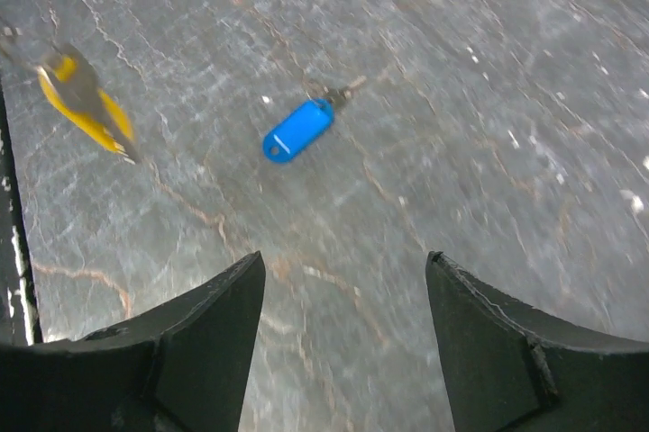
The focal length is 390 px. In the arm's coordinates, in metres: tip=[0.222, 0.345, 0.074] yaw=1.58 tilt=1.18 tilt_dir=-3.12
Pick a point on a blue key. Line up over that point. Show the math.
Blue key: at (306, 123)
Going straight down, the gripper lands at: (349, 282)
Offset right in the picture ~ -0.024 m
Offset up in the picture ~ 0.091 m
Picture right, in the arm's axes = (cos(yaw), sin(yaw)) = (cos(1.58), sin(1.58)) = (-0.009, 1.000)
Picture up, in the arm's axes = (-sin(yaw), cos(yaw)) = (-1.000, -0.009)
Move = offset right * picture right + offset up * picture up = -0.024 * (-0.009, 1.000) + 0.091 * (-1.000, -0.009) = (-0.091, -0.025) m
New position = tip + move = (0.222, 0.345) + (-0.091, -0.025) = (0.131, 0.320) m
Distance to move = sqrt((-0.091)**2 + (-0.025)**2) = 0.094 m
Already lined up (within 0.02 m)? 0.094 >= 0.02, so no
